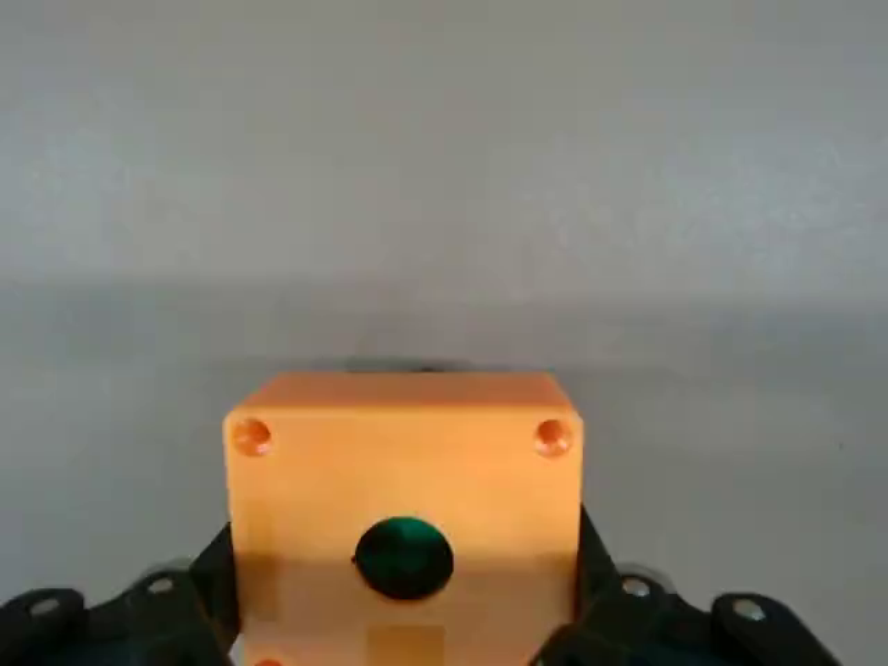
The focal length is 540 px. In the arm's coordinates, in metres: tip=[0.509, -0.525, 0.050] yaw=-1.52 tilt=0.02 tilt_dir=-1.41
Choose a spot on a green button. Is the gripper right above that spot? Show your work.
Green button: pixel (405, 557)
Where the gripper would land: (417, 515)
Offset right in the picture ≈ -0.002 m
Offset up in the picture ≈ 0.006 m, after correcting for the viewing angle (in raw pixels, the point is below the landing spot)
Picture right, in the arm's axes = (cos(yaw), sin(yaw)) = (cos(-1.52), sin(-1.52)) = (0.051, -0.999)
Picture up, in the arm's axes = (-sin(yaw), cos(yaw)) = (0.999, 0.051)
Move = offset right × picture right + offset up × picture up = -0.002 × (0.051, -0.999) + 0.006 × (0.999, 0.051) = (0.006, 0.002) m
New position = tip + move = (0.509, -0.525) + (0.006, 0.002) = (0.515, -0.523) m
Distance to move = √(0.006² + 0.002²) = 0.006 m
Lined up (within 0.02 m)? 0.006 < 0.02, so yes
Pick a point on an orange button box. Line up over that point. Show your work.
Orange button box: pixel (403, 486)
Where the gripper would land: (417, 515)
Offset right in the picture ≈ -0.002 m
Offset up in the picture ≈ 0.023 m
Picture right, in the arm's axes = (cos(yaw), sin(yaw)) = (cos(-1.52), sin(-1.52)) = (0.051, -0.999)
Picture up, in the arm's axes = (-sin(yaw), cos(yaw)) = (0.999, 0.051)
Move = offset right × picture right + offset up × picture up = -0.002 × (0.051, -0.999) + 0.023 × (0.999, 0.051) = (0.023, 0.003) m
New position = tip + move = (0.509, -0.525) + (0.023, 0.003) = (0.532, -0.522) m
Distance to move = √(0.023² + 0.003²) = 0.023 m
Already lined up (within 0.02 m)? 0.023 ≥ 0.02, so no
